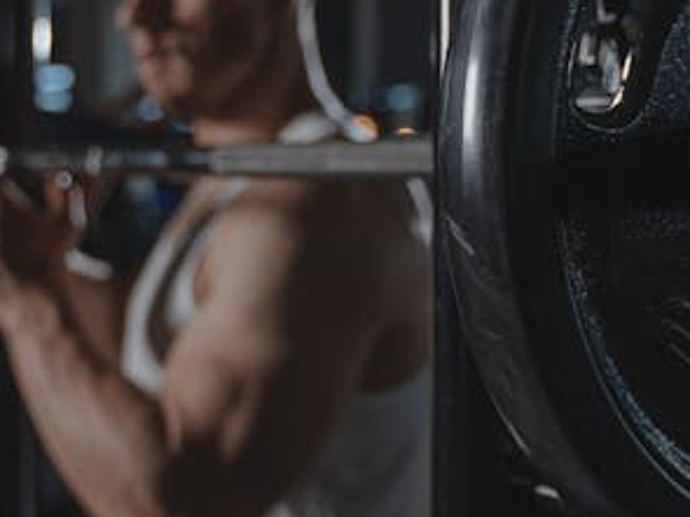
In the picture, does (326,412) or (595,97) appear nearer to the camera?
(595,97)

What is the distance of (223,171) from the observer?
84 cm

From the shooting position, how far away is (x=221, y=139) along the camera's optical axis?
131cm

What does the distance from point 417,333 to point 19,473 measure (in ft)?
1.41

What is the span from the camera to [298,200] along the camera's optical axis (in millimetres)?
1179

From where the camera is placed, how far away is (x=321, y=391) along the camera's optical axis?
3.74 feet

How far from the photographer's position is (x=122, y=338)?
4.71ft

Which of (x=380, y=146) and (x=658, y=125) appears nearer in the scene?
(x=658, y=125)

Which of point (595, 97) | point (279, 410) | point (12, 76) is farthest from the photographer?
point (12, 76)

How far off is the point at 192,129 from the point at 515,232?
0.88 metres

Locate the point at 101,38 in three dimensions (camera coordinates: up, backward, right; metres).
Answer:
(0.79, -5.27, -0.86)

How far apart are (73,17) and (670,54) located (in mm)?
4547

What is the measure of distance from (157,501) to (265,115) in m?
0.37

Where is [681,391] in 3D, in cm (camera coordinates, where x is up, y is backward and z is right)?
(-5, -57, 14)

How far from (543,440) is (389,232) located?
688mm

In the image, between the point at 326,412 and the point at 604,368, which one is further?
the point at 326,412

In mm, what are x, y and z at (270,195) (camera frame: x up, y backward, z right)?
(52, -1191, -60)

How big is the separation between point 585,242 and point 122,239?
1881mm

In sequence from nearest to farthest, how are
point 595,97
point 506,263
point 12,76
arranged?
1. point 506,263
2. point 595,97
3. point 12,76

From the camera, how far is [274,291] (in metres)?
1.14

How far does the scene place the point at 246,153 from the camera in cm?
81

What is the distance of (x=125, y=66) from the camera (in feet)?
21.0

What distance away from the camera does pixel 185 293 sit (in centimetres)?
131
